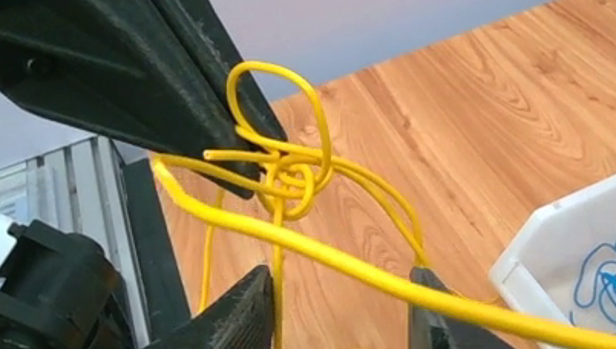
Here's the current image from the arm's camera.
I need the actual distance from the surface at (235, 181) to the surface at (52, 314), not the on-screen one. Answer in millimetres.
approximately 301 mm
Report the depth value at the surface at (452, 167). Answer in millimetres.
approximately 617 mm
How far into the scene is the surface at (504, 37), counting from the camera in millimetres?
approximately 747 mm
Tell me how far into the scene the surface at (541, 276) sits, measured from the camera. Answer in millimetres.
approximately 500 mm
